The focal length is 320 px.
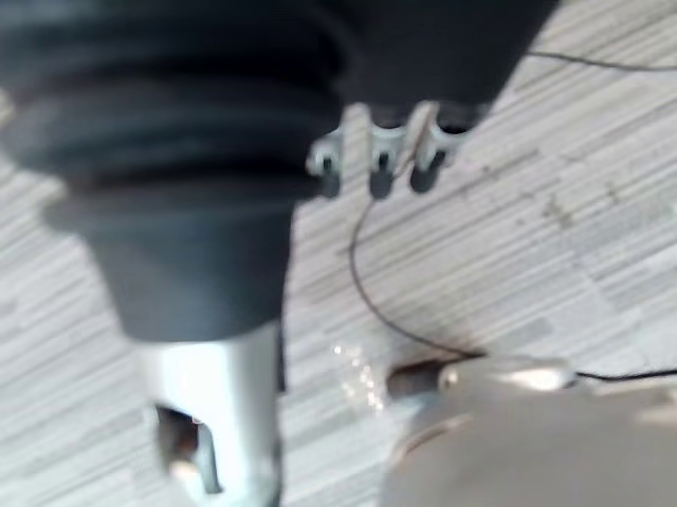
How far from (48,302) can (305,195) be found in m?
1.018

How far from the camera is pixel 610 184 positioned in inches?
23.63

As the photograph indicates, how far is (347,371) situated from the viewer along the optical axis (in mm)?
629

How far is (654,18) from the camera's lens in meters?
0.641

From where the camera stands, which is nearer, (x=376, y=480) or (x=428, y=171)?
(x=428, y=171)

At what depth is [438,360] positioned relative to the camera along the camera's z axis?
1.927 feet

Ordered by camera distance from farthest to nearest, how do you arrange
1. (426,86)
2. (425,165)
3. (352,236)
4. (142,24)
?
(352,236) → (425,165) → (426,86) → (142,24)

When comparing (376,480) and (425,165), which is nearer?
(425,165)

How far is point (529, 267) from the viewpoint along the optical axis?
59.8cm

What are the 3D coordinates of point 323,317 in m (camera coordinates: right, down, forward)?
(-0.013, 0.108, 0.668)

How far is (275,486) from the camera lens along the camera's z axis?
76mm

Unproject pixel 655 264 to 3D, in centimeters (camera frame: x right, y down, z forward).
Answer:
(57.7, -0.3, 55.7)

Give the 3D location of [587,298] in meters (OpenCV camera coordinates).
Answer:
(0.460, 0.058, 0.567)

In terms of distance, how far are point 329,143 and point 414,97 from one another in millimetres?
44

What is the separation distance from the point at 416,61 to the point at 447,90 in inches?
0.50

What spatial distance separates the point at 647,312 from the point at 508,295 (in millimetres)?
224

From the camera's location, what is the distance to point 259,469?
6.3 cm

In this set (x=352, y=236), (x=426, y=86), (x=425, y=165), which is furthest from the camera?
(x=352, y=236)

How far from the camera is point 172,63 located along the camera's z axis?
0.134 ft

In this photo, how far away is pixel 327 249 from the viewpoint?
2.314 ft

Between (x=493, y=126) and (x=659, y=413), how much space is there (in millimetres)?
616

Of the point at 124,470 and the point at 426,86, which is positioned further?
the point at 124,470

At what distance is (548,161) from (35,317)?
122.8 cm
